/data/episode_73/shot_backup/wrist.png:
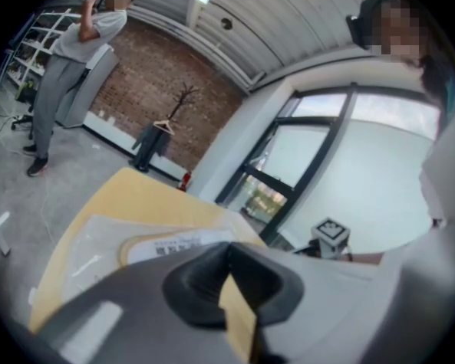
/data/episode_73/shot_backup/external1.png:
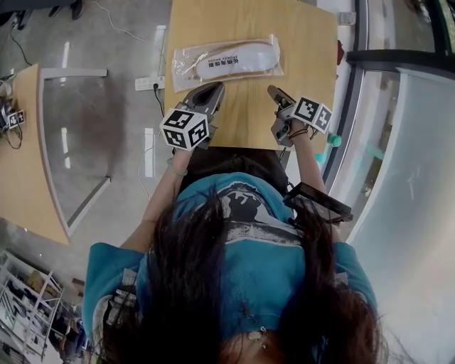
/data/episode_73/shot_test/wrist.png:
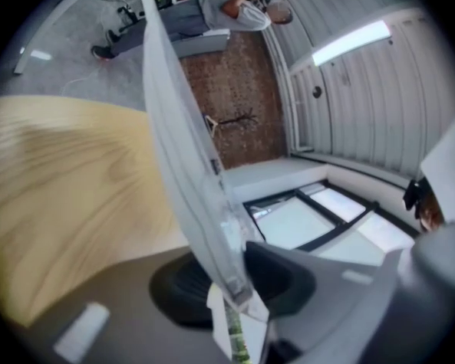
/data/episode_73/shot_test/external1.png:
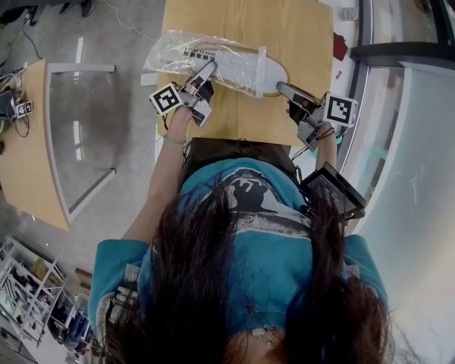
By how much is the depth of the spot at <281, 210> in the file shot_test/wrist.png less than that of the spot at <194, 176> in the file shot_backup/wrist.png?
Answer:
2.4 feet
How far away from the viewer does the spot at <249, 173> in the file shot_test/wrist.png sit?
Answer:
approx. 6.5 feet
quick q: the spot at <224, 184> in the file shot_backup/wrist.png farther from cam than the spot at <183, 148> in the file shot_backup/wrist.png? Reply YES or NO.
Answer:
NO
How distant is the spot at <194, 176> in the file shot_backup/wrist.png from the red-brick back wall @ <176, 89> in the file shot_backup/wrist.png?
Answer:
approx. 5.8 feet
